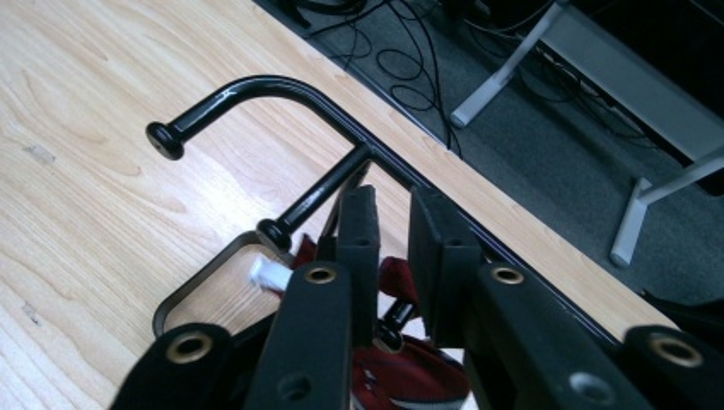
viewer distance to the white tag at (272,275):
283 millimeters.
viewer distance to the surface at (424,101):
1418 millimeters.
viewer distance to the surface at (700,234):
1526 millimeters.
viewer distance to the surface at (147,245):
278 millimeters.
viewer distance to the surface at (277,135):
357 millimeters.
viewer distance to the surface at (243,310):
266 millimeters.
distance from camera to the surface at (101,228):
274 millimeters.
